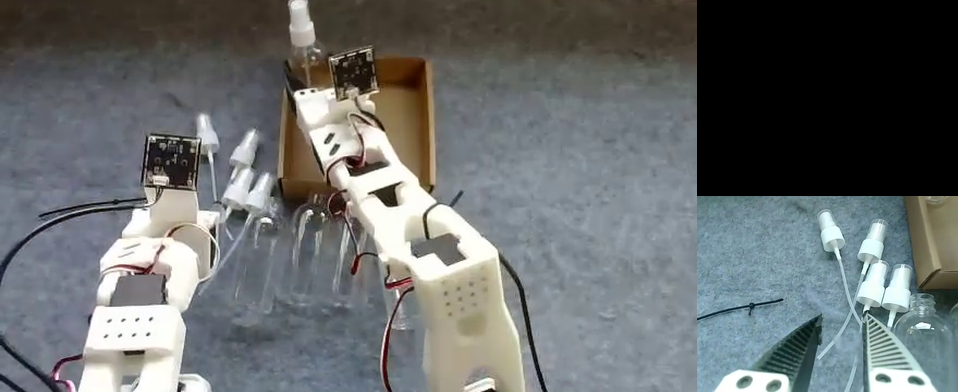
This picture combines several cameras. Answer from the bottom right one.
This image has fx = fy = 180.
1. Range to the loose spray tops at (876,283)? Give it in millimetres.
Roughly 165 millimetres.
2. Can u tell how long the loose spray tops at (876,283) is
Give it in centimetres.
Estimated 5 centimetres.
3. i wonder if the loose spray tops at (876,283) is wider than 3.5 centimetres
no
